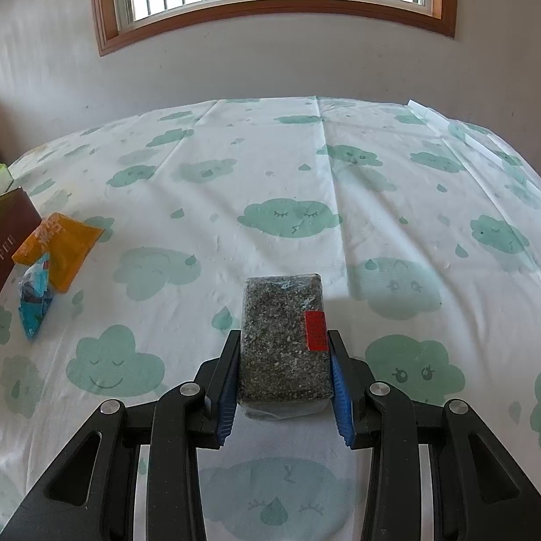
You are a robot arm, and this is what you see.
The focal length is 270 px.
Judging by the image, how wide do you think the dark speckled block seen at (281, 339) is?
around 0.035 metres
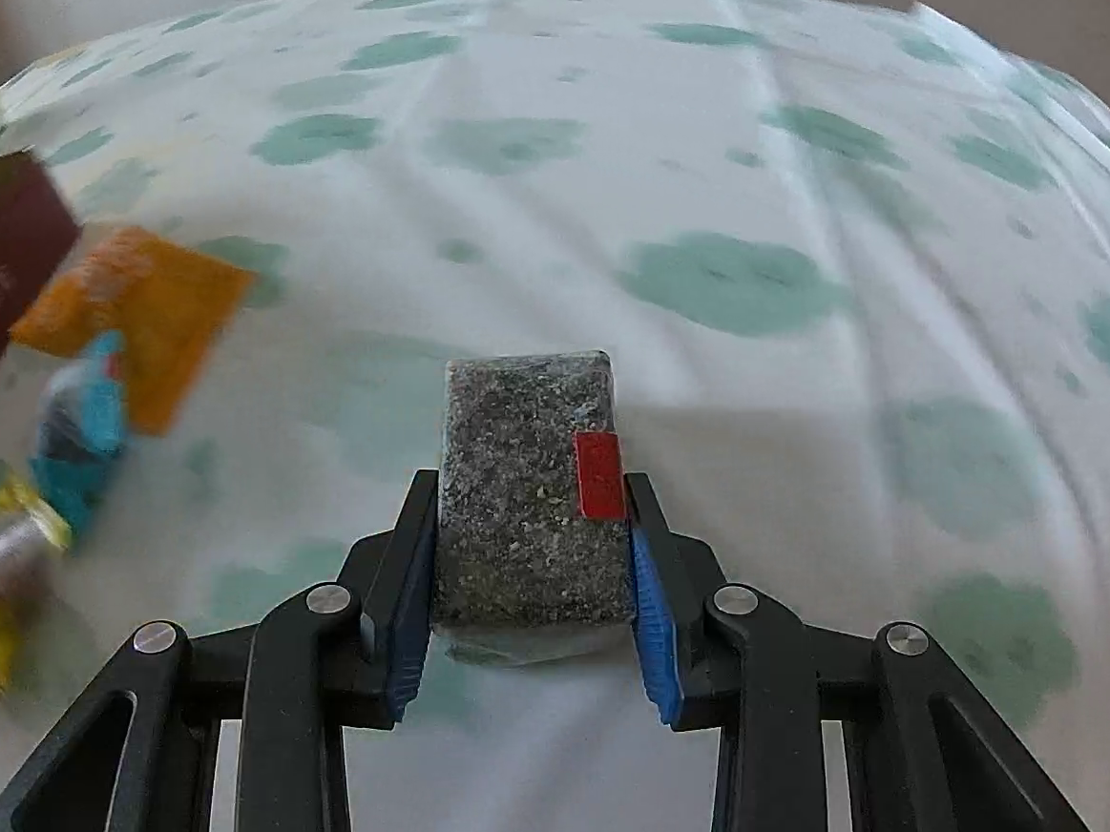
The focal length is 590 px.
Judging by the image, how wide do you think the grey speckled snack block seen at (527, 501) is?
around 0.034 metres
